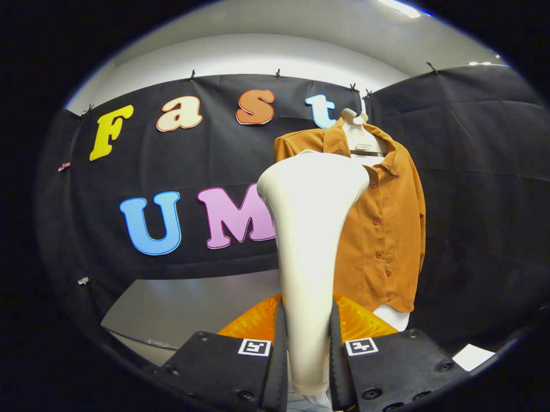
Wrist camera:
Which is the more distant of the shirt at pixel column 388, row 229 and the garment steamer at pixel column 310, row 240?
The shirt.
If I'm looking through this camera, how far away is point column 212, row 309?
0.353 m.
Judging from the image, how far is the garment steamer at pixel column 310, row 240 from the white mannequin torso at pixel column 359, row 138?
0.438 m.
